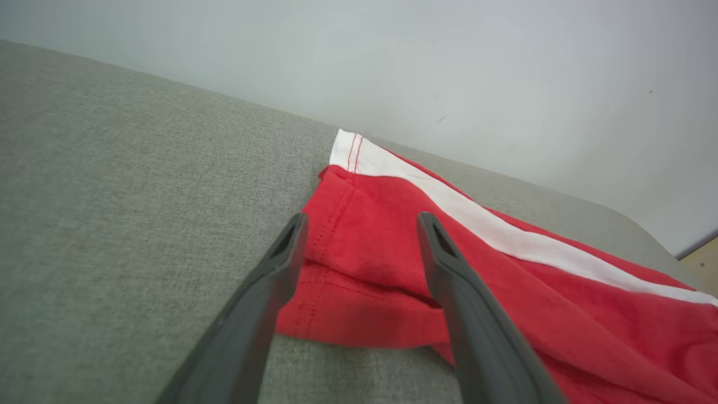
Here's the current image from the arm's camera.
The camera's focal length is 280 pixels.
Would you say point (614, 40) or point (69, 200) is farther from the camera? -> Point (614, 40)
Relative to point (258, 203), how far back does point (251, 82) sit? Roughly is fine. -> ~21 centimetres
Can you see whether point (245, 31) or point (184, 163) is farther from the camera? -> Point (245, 31)
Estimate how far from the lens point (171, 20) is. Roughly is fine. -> ~31 centimetres
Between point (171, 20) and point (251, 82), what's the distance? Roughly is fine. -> ~11 centimetres
